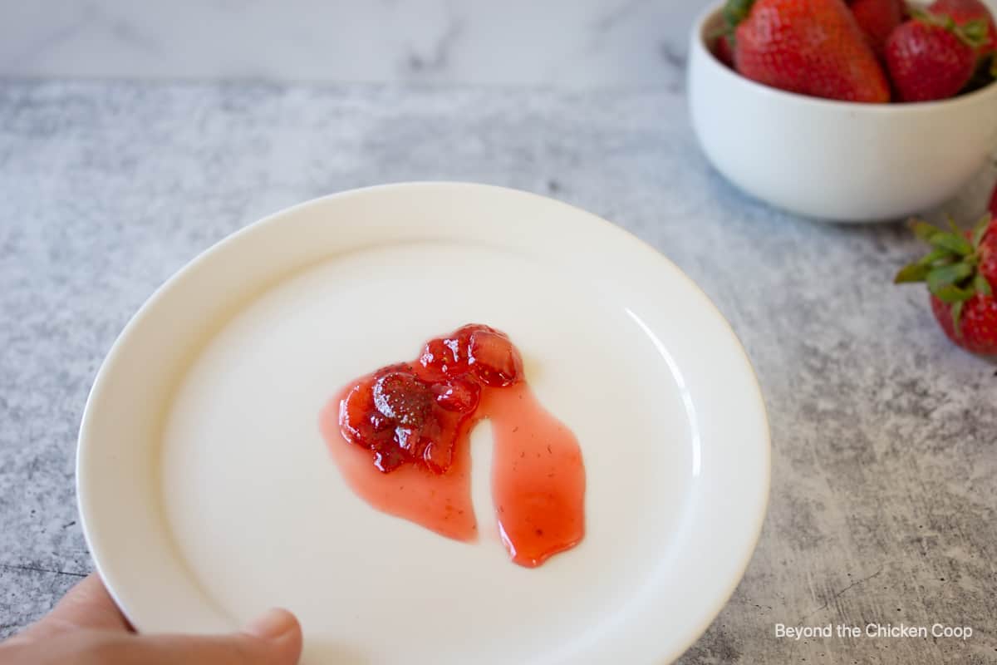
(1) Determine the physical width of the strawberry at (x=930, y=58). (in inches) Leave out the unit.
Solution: 1.3
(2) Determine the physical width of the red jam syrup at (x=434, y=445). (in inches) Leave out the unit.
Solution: 3.1
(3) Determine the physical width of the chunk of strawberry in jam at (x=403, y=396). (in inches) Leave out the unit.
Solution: 0.6
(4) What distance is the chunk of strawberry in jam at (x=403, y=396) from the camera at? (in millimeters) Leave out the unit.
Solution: 396
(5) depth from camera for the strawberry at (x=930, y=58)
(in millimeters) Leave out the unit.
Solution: 482
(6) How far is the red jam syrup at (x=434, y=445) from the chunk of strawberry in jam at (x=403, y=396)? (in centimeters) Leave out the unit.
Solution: 1.8
